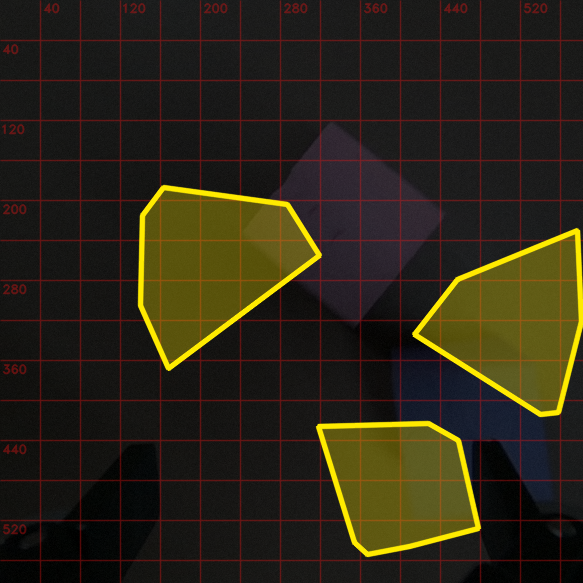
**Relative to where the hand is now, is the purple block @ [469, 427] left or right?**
right

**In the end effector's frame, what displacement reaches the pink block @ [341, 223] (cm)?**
right: 1 cm / up: 7 cm / forward: 6 cm

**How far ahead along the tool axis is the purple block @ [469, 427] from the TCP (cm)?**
5 cm

